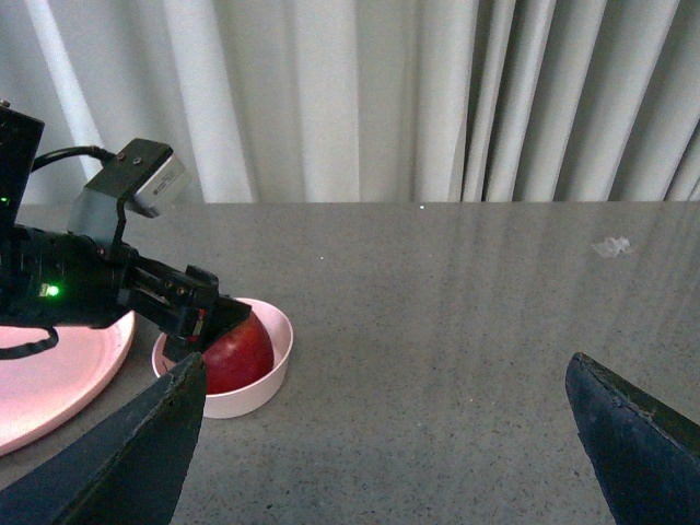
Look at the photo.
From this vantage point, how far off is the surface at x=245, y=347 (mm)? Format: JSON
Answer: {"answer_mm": 351}
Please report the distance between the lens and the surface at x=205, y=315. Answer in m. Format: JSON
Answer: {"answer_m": 0.315}
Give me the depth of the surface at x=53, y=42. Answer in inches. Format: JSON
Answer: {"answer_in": 22.9}
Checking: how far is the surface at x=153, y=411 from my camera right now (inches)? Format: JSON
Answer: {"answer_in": 3.0}
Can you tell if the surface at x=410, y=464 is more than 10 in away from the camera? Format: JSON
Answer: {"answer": true}
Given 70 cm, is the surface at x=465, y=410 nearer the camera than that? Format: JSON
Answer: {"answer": true}
